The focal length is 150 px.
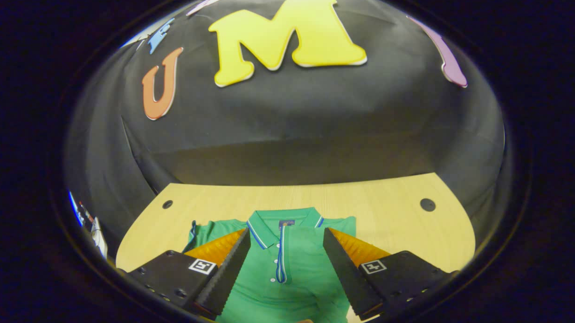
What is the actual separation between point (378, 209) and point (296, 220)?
0.19 metres

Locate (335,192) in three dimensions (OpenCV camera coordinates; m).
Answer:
(0.128, 0.091, 0.370)

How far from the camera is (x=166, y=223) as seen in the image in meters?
0.29

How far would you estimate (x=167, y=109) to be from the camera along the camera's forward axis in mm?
332

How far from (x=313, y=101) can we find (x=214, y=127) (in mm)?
251

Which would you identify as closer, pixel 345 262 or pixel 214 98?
pixel 345 262

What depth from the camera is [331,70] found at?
0.23m

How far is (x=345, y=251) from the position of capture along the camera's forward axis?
88mm

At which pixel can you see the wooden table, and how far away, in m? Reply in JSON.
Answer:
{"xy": [388, 214], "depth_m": 0.260}

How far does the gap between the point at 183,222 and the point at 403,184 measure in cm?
64.0

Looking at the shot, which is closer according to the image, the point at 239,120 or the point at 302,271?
the point at 302,271

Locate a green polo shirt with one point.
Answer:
[286,284]

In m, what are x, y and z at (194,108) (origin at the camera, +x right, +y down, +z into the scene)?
(-0.252, -0.166, 0.326)

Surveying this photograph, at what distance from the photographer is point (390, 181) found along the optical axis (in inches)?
14.34

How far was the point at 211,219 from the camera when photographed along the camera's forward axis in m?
0.32

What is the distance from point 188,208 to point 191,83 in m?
0.41

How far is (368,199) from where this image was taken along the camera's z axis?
322 millimetres

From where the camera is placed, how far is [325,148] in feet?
1.09

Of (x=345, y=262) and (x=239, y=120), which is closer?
(x=345, y=262)
